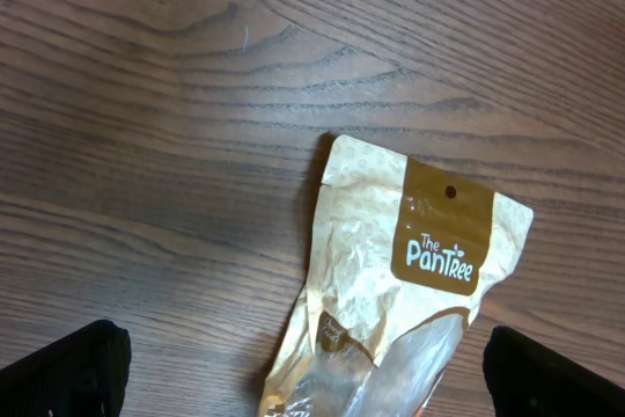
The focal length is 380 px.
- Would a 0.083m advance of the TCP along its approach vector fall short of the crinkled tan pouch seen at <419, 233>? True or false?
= true
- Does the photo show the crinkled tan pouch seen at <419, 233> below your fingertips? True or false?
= false
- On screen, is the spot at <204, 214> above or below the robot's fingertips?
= above
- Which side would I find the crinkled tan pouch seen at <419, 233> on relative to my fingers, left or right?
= right
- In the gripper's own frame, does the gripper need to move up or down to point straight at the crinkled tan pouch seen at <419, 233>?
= down
